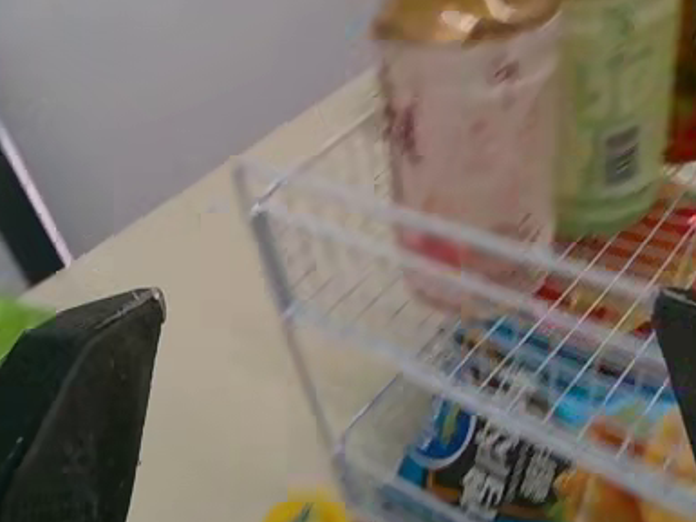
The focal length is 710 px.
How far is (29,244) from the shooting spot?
75.1 centimetres

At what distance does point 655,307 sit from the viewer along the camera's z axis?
4.19 inches

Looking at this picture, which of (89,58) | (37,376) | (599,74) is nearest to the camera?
(37,376)

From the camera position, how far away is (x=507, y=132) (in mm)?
227

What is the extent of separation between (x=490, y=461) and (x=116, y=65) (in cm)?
61.9

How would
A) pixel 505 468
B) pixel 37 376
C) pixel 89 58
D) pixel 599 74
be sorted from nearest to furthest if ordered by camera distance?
pixel 37 376 < pixel 599 74 < pixel 505 468 < pixel 89 58

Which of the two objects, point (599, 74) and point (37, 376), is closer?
point (37, 376)

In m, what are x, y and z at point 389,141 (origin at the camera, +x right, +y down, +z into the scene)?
(0.015, -0.042, 0.249)

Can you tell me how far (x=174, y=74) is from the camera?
2.636 ft

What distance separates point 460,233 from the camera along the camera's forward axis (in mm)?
242

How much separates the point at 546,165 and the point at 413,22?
0.073m

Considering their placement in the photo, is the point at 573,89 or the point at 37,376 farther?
the point at 573,89

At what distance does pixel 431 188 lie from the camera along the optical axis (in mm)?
242

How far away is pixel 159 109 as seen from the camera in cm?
80.8

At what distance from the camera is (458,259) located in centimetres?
25.8

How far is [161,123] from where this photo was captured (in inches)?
32.12

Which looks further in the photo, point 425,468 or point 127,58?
point 127,58

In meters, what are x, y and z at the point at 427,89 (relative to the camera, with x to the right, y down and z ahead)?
(0.025, -0.053, 0.220)

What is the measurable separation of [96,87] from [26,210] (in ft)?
0.490

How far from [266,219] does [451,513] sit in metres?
0.162

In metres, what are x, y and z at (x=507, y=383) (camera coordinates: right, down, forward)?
(0.071, 0.055, 0.319)

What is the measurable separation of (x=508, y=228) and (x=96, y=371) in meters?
0.194

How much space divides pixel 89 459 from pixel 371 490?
0.322m
